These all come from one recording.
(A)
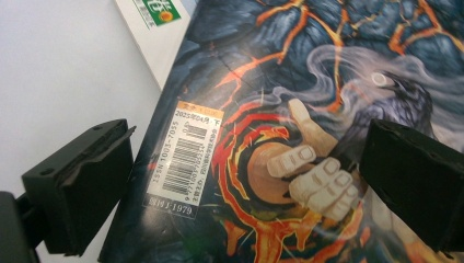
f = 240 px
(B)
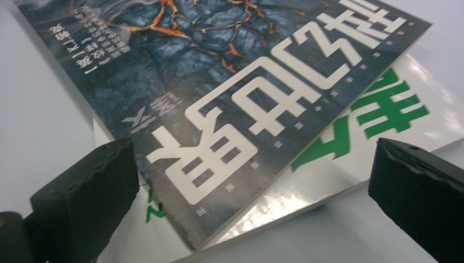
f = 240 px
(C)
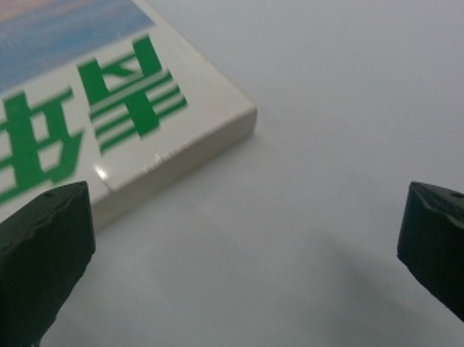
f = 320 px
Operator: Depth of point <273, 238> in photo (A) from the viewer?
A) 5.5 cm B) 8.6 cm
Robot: B) 8.6 cm
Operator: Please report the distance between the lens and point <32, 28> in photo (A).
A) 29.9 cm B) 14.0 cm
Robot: B) 14.0 cm
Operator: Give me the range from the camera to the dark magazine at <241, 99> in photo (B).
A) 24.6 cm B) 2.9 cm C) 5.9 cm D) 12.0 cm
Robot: D) 12.0 cm
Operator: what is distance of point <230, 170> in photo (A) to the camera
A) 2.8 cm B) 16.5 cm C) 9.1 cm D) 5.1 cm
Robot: C) 9.1 cm
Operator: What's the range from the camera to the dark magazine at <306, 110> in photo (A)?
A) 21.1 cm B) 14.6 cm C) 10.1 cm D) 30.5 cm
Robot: C) 10.1 cm
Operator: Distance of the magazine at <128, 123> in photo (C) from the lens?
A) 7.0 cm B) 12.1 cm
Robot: B) 12.1 cm
